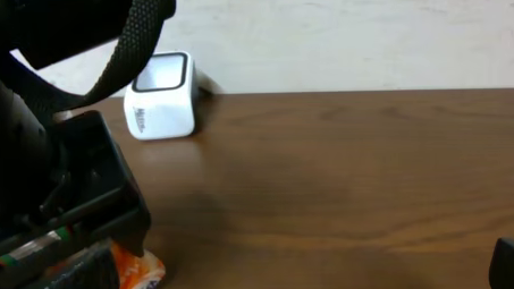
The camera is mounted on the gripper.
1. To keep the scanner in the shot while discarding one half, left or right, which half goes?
right
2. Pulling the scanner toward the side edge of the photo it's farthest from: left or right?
right
